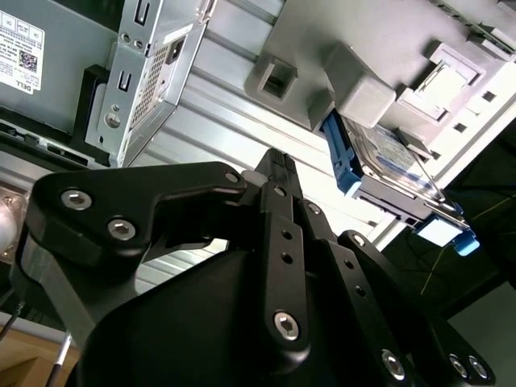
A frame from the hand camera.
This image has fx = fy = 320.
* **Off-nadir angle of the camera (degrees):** 36°
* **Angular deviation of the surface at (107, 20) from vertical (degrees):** 1°
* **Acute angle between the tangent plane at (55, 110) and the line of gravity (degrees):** 87°
